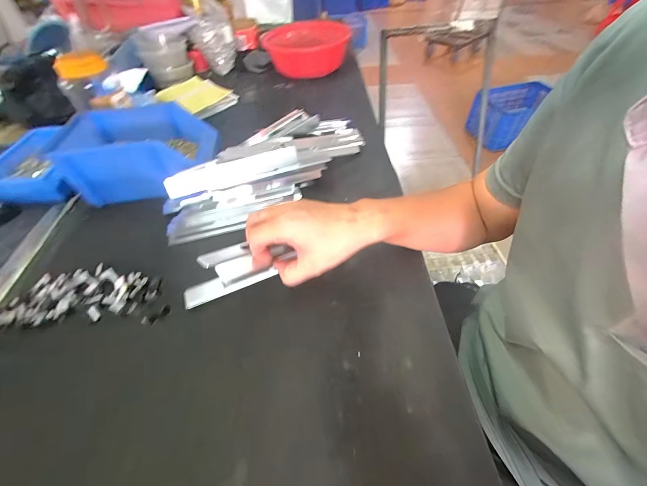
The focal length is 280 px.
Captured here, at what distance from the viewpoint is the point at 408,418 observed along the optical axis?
0.291 m

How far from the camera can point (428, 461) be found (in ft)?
0.870

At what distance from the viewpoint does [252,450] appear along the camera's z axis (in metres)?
0.308

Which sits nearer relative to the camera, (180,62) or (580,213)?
(580,213)

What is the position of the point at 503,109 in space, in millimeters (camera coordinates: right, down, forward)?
(1138, -844, 1780)

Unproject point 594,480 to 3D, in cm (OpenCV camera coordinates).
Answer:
(23.9, 21.0, 24.9)

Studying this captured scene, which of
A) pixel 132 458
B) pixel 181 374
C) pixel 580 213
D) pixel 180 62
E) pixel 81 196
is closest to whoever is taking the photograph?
pixel 580 213

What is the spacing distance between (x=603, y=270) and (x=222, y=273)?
0.389m

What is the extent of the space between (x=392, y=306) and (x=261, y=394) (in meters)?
0.196

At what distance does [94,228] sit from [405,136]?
1.912 metres

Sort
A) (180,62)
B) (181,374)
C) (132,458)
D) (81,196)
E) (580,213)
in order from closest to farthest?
1. (580,213)
2. (132,458)
3. (181,374)
4. (81,196)
5. (180,62)

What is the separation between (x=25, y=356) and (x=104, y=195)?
27.7 cm

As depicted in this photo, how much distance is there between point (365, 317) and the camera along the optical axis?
1.194ft

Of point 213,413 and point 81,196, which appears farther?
point 81,196

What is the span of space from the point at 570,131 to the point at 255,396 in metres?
0.415

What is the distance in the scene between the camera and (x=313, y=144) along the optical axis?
0.541 m

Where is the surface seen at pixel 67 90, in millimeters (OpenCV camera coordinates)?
(-504, -300, 556)

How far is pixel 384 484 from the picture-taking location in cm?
25.7

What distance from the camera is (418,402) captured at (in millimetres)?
296

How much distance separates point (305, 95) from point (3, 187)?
0.713 metres

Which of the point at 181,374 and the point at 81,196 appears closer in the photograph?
the point at 181,374

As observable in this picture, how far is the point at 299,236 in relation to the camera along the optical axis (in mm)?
296

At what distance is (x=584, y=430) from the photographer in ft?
0.848
